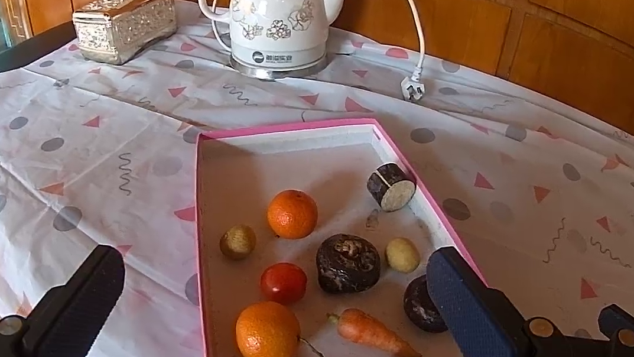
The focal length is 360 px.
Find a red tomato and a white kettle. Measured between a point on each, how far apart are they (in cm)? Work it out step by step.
Red tomato: at (282, 280), depth ≈ 22.2 cm
White kettle: at (279, 16), depth ≈ 45.8 cm
Difference across the image ≈ 25.4 cm
Depth difference = 45.8 − 22.2 = 23.6 cm
Total distance = √(difference across the image² + depth difference²) = √(25.4² + 23.6²) = 34.7 cm
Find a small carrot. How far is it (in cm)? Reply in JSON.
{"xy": [358, 328], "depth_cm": 19.5}
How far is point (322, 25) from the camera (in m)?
0.492
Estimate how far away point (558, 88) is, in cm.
44.3
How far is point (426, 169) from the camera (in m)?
0.349
